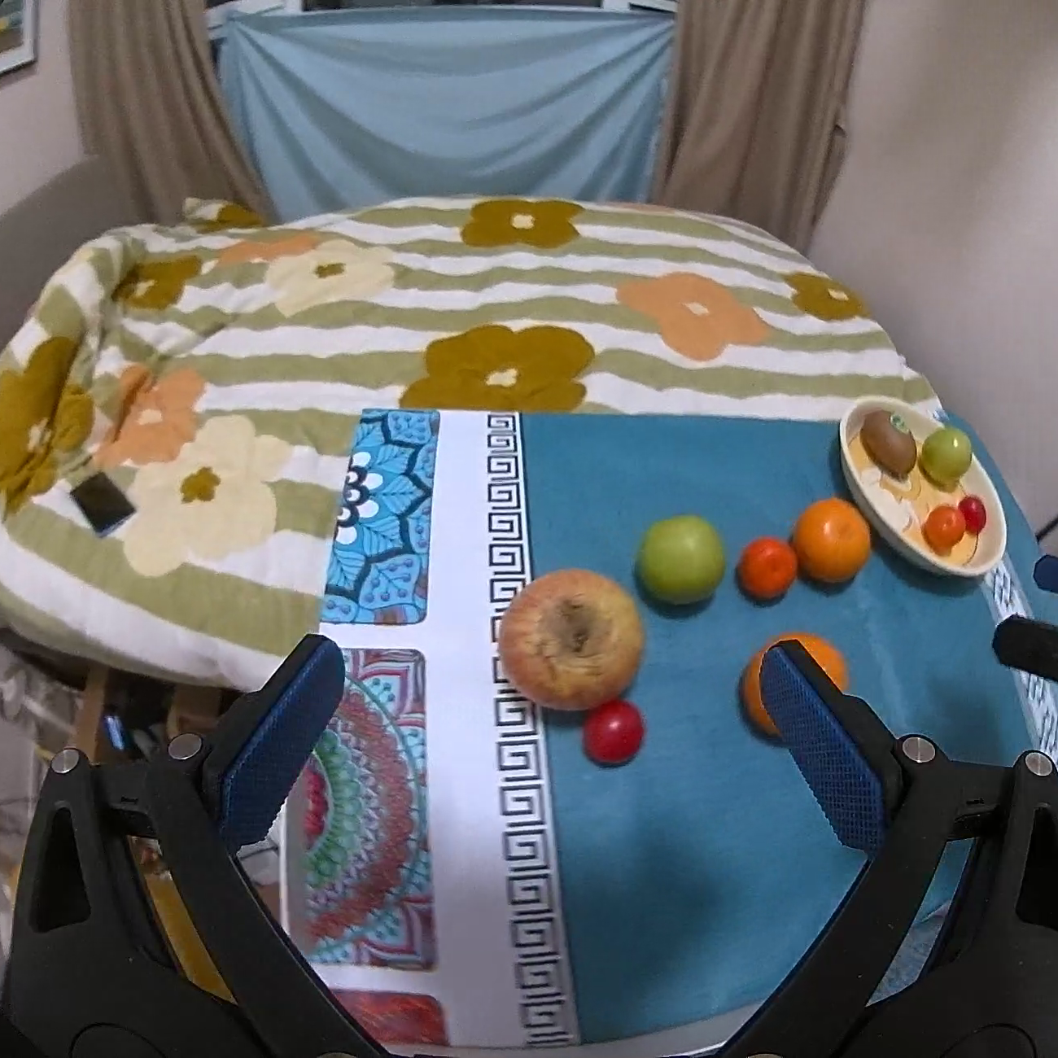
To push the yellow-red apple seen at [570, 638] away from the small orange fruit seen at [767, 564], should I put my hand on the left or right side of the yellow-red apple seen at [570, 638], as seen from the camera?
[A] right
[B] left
A
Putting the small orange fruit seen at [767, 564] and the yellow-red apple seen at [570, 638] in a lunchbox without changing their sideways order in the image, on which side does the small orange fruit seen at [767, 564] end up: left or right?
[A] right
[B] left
A
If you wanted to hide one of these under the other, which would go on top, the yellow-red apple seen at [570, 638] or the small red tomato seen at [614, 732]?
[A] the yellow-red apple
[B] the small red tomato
A
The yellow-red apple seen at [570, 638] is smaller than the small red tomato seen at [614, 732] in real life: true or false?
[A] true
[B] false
B
